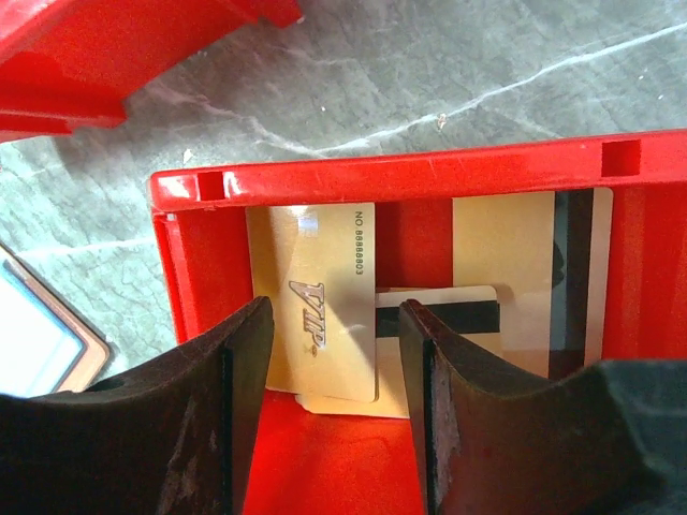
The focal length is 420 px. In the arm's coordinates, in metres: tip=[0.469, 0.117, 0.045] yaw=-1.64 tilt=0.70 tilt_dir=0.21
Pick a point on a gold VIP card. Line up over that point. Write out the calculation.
Gold VIP card: pixel (311, 251)
Going straight down, the gripper lands at: (352, 290)
Offset right in the picture ≈ -0.016 m
Offset up in the picture ≈ 0.014 m
Picture right, in the arm's axes = (cos(yaw), sin(yaw)) = (cos(-1.64), sin(-1.64)) = (-0.069, -0.998)
Picture up, in the arm's axes = (-sin(yaw), cos(yaw)) = (0.998, -0.069)
Move = offset right * picture right + offset up * picture up = -0.016 * (-0.069, -0.998) + 0.014 * (0.998, -0.069) = (0.015, 0.015) m
Goal = tip + move = (0.469, 0.117) + (0.015, 0.015) = (0.484, 0.132) m
Distance to move = sqrt(0.015^2 + 0.015^2) = 0.021 m
Lined up before moving (within 0.02 m)? 0.021 >= 0.02, so no
